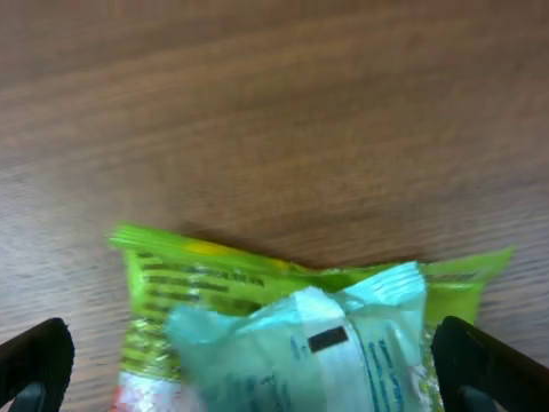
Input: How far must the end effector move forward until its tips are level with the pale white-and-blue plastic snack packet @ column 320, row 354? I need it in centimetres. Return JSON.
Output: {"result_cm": 1.0}
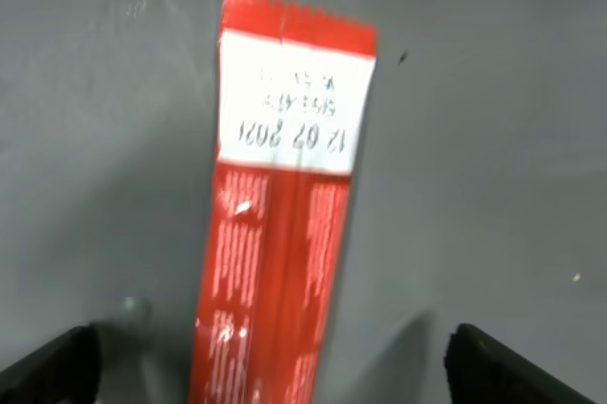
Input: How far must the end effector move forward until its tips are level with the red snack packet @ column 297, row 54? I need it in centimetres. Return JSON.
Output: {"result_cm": 2.7}
